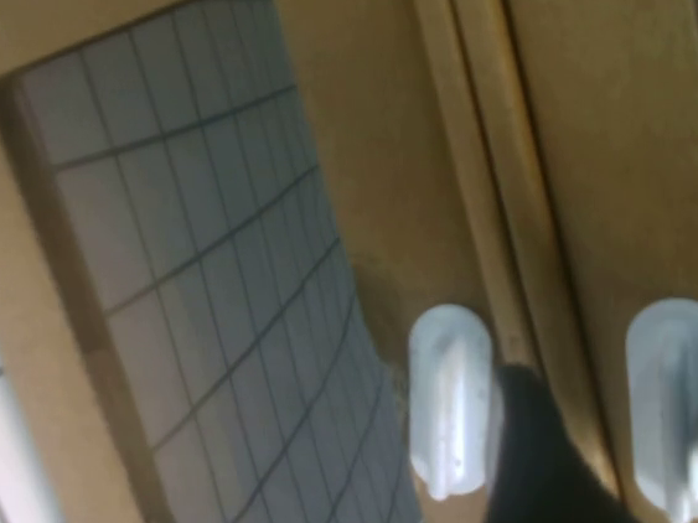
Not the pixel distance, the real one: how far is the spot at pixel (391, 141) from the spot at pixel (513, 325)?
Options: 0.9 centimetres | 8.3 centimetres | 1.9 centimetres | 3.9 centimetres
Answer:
3.9 centimetres
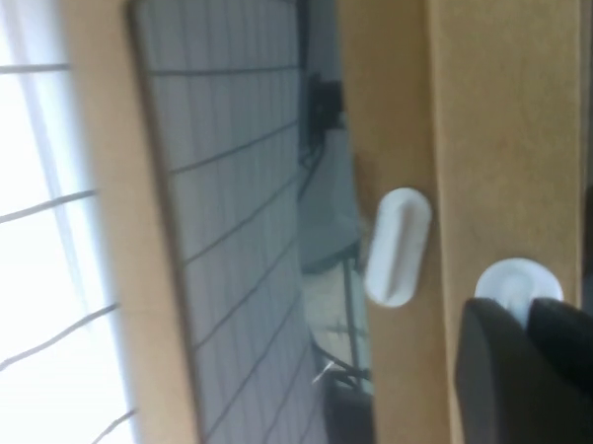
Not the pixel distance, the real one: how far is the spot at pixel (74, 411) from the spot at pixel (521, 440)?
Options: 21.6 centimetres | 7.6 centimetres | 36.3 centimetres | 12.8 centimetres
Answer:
21.6 centimetres
